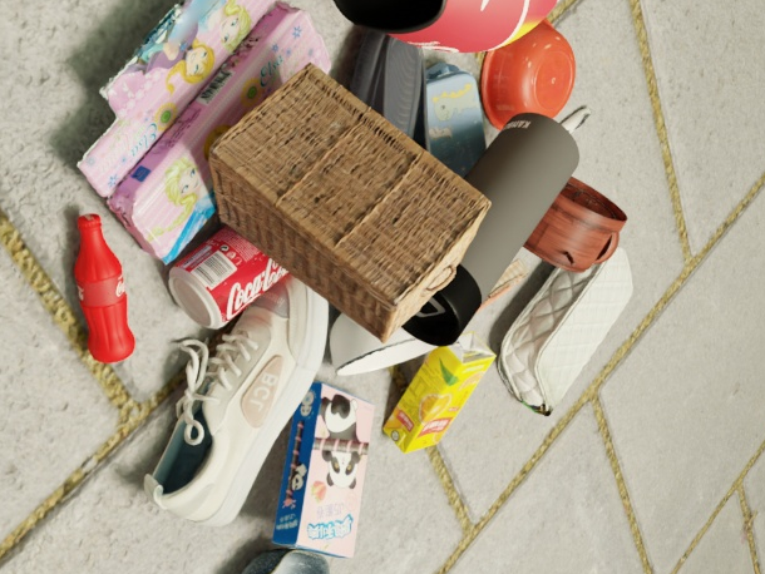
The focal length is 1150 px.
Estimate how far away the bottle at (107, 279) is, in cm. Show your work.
Edge pixels: (87, 213), (116, 362)
True size across the line of sight ≈ 11.8 cm
Apparent size = √((116 - 87)² + (362 - 213)²) = 152 px
Distance from the camera = focal length × true size / apparent size = 1150 × 11.8 / 152 = 89.3 cm
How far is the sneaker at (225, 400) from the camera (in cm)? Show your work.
Edge pixels: (295, 278), (163, 510)
True size across the line of sight ≈ 22.9 cm
Apparent size = √((295 - 163)² + (510 - 278)²) = 267 px
Distance from the camera = focal length × true size / apparent size = 1150 × 22.9 / 267 = 98.6 cm
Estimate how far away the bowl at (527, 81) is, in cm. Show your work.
Edge pixels: (544, 20), (544, 116)
True size across the line of sight ≈ 10.0 cm
Apparent size = 116 - 20 = 96 px
Distance from the camera = focal length × true size / apparent size = 1150 × 10.0 / 96 = 119.8 cm
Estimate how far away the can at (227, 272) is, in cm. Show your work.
Edge pixels: (181, 308), (257, 248)
True size across the line of sight ≈ 8.2 cm
Apparent size = √((257 - 181)² + (308 - 248)²) = 97 px
Distance from the camera = focal length × true size / apparent size = 1150 × 8.2 / 97 = 97.2 cm
